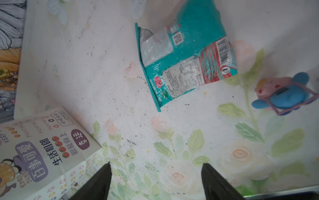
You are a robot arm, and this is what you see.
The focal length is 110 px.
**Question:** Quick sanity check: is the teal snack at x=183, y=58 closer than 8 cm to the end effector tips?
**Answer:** No.

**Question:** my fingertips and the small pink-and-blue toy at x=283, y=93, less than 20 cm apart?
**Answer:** Yes.

